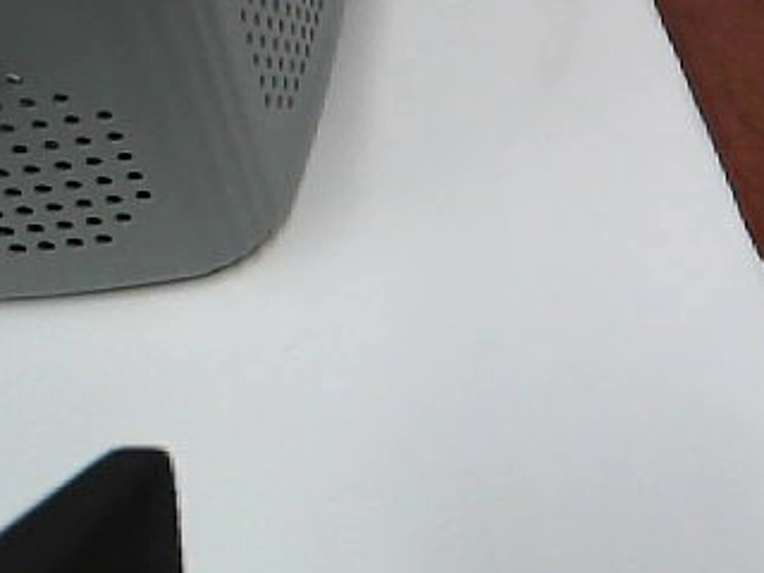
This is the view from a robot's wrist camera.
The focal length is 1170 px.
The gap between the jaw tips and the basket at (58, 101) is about 12 in.
